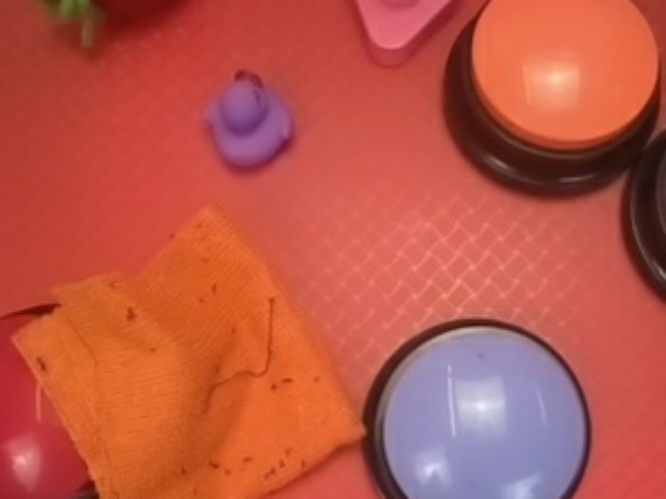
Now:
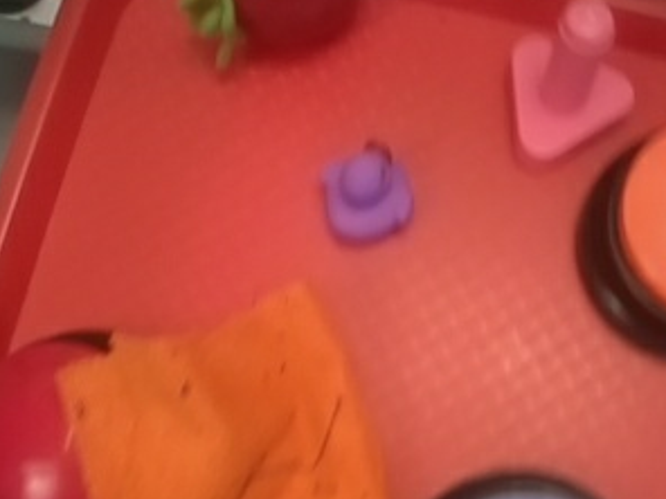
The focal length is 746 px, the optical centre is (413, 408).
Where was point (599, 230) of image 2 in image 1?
[462, 99]
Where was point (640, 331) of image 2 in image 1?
[521, 177]
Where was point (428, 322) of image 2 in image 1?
[334, 221]
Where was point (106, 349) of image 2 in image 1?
[50, 309]
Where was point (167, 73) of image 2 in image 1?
[39, 65]
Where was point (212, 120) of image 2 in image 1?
[91, 95]
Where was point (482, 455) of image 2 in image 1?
[413, 323]
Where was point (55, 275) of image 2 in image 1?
out of view
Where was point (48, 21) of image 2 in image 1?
out of view
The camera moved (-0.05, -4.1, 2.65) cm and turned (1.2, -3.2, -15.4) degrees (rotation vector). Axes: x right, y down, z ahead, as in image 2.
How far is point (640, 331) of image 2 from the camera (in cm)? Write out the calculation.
Match in image 1: (521, 177)
Lens distortion: small
With the camera's turn undone = (521, 177) rotated by (-1.2, 3.2, 15.4) degrees = (619, 234)
Shift in y = 234 - 331 = -97 px
Pixels from centre = 234 - 408 = -174 px
Depth = (focal length · move down - pixels from centre · move ahead) / shift = (746 · (-4.1) - (-174) · 2.65) / (-97) = (-3058.6 - (-461.1)) / (-97) = -2597.5 / (-97) = 26.8 cm
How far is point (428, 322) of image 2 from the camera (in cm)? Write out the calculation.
Match in image 1: (334, 221)
Lens distortion: small
With the camera's turn undone = (334, 221) rotated by (-1.2, 3.2, 15.4) degrees = (426, 229)
Shift in y = 229 - 322 = -93 px
Pixels from centre = 229 - 408 = -179 px
Depth = (focal length · move down - pixels from centre · move ahead) / shift = (746 · (-4.1) - (-179) · 2.65) / (-93) = (-3058.6 - (-474.35)) / (-93) = -2584.25 / (-93) = 27.8 cm
